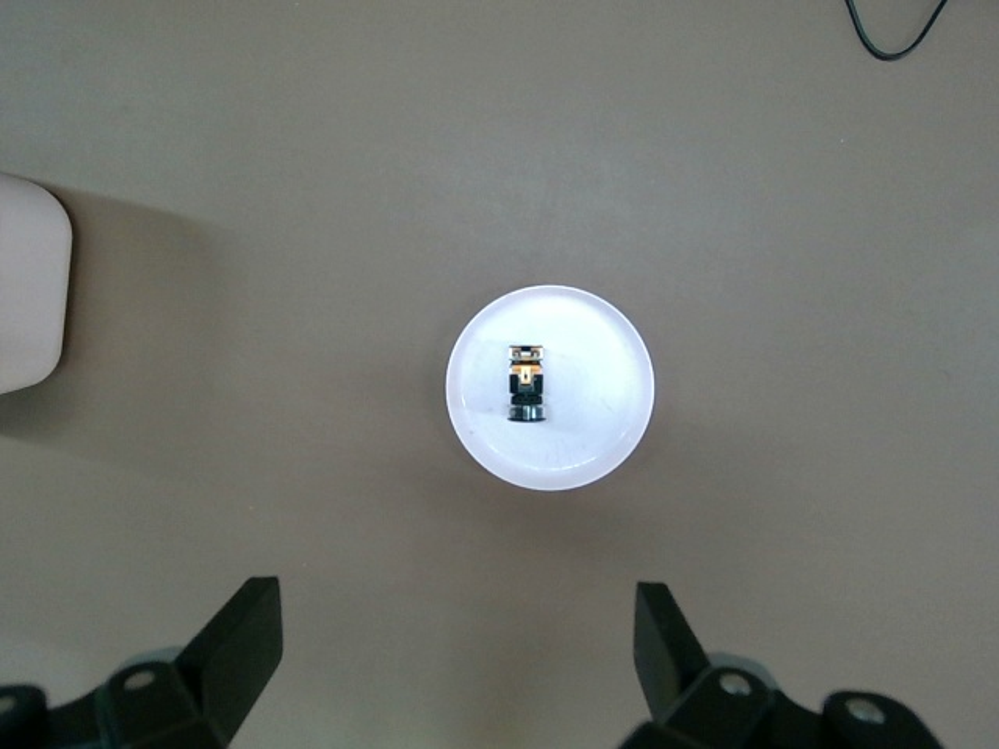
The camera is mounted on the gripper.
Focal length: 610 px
Q1. In tool terms, how much left/right and up/down until the tool tip points at the pale round plate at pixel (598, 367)? Give it in m. Reply in plain English.
A1. 0.101 m right and 0.024 m up, then it's aligned.

